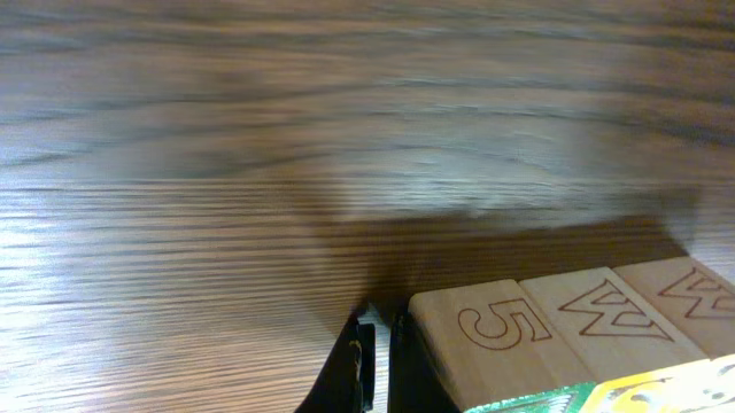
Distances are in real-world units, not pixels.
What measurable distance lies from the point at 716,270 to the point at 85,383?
0.605 feet

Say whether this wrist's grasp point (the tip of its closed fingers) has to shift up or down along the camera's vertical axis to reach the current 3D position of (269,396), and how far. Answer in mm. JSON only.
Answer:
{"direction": "down", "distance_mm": 19}

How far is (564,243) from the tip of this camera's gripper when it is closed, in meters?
0.058

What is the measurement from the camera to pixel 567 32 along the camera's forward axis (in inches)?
2.61

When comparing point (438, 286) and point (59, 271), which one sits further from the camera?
point (438, 286)

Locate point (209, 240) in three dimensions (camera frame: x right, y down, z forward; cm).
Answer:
(-3.1, 0.6, 7.3)

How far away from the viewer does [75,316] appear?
7.5 centimetres

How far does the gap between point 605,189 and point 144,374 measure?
12.0cm

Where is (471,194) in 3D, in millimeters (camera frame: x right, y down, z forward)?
(22, -3, 81)

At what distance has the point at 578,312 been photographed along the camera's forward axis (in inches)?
3.51

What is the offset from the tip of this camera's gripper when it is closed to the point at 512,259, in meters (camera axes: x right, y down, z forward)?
(0.038, -0.020, 0.000)

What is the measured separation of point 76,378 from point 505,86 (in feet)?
0.368

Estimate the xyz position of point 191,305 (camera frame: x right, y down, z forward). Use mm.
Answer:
(-38, 21, 81)

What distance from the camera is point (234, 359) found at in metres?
0.093

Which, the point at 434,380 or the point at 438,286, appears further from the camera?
the point at 438,286

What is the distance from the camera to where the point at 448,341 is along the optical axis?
0.266 ft

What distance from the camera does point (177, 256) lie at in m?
0.073

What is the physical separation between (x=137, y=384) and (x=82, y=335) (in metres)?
0.020

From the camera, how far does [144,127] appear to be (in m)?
0.059

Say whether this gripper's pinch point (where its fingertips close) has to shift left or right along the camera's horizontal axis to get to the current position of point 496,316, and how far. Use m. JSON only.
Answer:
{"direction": "right", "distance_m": 0.031}

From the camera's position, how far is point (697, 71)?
0.253ft

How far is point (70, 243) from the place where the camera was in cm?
6.7

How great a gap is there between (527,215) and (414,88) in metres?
0.044

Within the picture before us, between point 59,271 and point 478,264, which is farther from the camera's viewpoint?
point 478,264

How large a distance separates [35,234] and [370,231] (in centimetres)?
6.1
